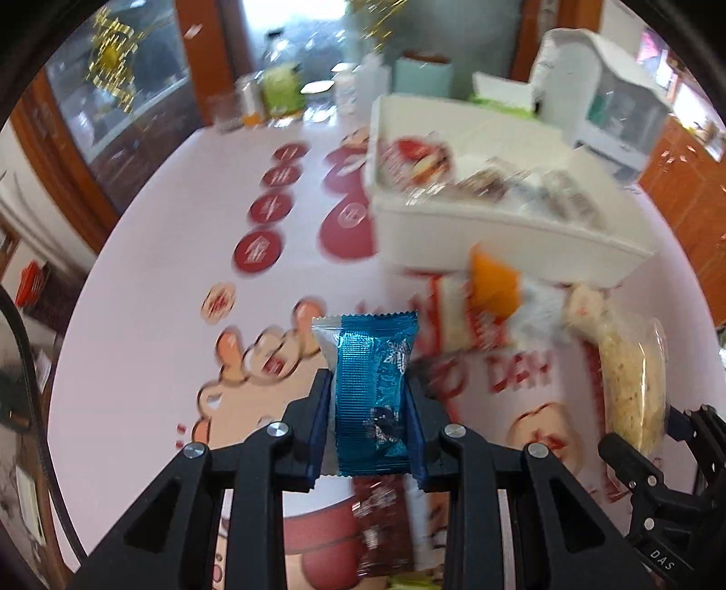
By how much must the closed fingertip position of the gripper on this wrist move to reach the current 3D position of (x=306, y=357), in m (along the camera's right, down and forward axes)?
(-0.042, 0.004, 0.082)

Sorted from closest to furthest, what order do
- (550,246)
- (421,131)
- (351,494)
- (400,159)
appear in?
(351,494), (550,246), (400,159), (421,131)

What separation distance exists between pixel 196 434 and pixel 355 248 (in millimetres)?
221

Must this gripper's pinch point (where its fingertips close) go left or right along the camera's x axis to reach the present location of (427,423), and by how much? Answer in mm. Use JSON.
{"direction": "right", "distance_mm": 21}

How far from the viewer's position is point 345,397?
9.6 cm

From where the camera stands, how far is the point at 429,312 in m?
0.231

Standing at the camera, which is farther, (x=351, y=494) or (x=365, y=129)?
(x=365, y=129)

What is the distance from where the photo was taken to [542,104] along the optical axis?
14.26 inches

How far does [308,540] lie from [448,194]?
320 millimetres

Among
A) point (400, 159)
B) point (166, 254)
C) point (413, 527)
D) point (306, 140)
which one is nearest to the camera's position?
point (413, 527)

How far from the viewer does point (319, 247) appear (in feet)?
0.877

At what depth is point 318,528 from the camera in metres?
0.148

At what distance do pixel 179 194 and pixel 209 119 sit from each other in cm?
27.7

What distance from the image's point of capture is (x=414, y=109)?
300 mm

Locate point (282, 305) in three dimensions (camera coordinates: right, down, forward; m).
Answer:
(-0.068, -0.002, 0.236)

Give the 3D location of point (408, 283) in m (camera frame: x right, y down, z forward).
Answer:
(0.042, -0.021, 0.245)

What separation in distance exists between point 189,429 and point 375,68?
21.45 inches

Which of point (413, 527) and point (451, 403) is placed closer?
point (413, 527)

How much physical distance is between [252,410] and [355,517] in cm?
11.0

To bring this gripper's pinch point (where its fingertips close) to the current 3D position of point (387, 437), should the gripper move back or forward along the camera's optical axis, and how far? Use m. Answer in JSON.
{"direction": "back", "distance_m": 0.038}

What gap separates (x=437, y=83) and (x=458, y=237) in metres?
0.360

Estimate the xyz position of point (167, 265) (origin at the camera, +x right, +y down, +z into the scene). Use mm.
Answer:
(-225, -49, 265)

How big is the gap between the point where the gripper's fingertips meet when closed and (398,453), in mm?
45

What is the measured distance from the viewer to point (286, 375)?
20.6 centimetres

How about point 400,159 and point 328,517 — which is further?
point 400,159

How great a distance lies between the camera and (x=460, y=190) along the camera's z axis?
25.8 centimetres

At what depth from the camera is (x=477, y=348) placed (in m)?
0.205
